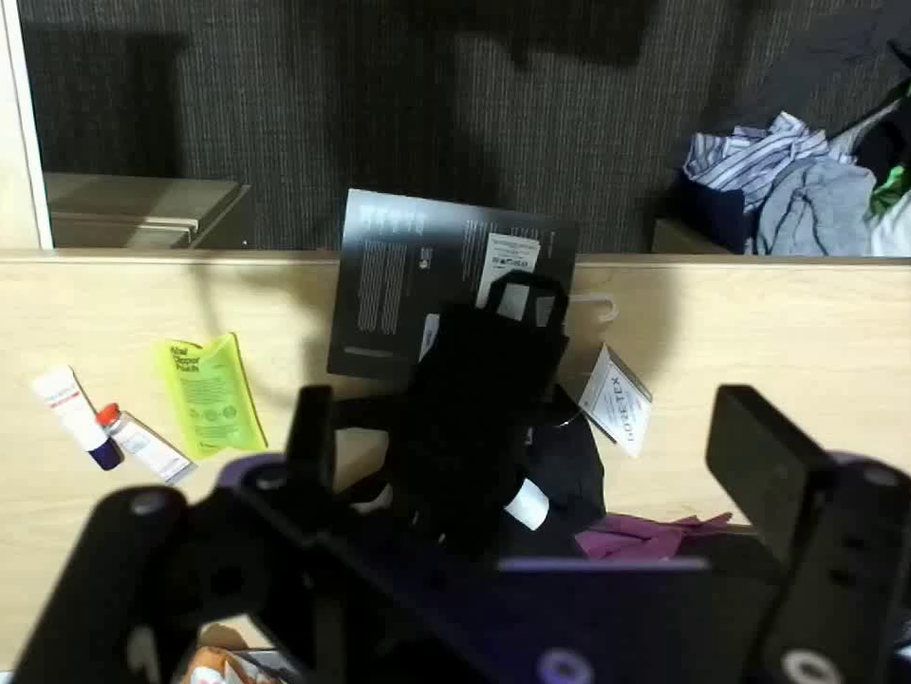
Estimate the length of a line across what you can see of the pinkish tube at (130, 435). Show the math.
Actual span: about 7.9 cm
Opposite edges: (99, 414), (187, 474)
Span in the image = sqrt((187 - 99)^2 + (474 - 414)^2) = 107 px
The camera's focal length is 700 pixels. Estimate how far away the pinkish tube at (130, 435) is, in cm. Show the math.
Depth = focal length * actual span / span in the image = 700 * 7.9 / 107 = 51.7 cm
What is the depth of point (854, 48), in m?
1.15
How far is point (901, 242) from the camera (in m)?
0.96
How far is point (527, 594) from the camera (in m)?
0.08
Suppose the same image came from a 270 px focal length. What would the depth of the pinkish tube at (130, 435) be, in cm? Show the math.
Depth = focal length * actual span / span in the image = 270 * 7.9 / 107 = 19.9 cm
